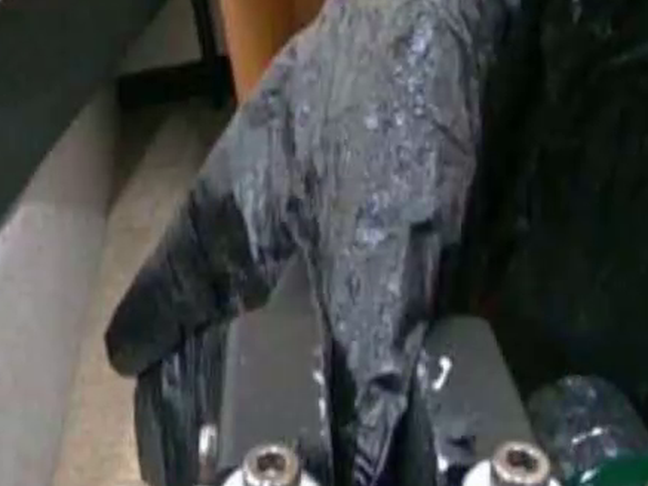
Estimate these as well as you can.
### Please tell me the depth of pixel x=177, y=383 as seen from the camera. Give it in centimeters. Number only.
17

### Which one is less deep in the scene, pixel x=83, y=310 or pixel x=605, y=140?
pixel x=605, y=140

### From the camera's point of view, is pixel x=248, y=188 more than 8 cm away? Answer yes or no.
yes

